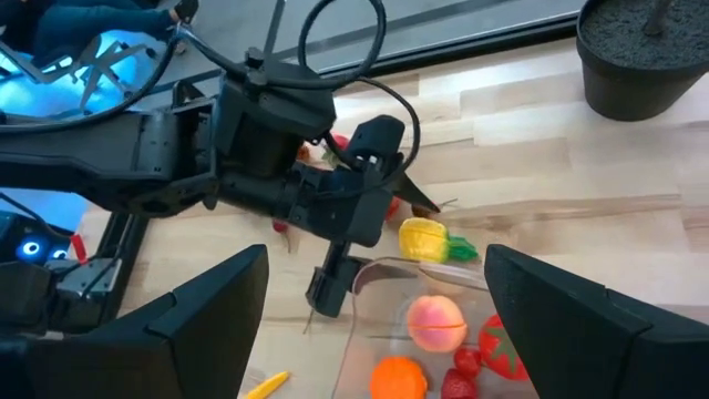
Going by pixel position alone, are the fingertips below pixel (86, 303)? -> No
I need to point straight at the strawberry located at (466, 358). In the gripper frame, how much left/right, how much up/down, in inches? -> Right: 3.6 in and down: 7.7 in
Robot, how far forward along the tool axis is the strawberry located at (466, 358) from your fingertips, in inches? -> 6.2 in
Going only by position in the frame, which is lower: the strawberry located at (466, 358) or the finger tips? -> The strawberry located at (466, 358)
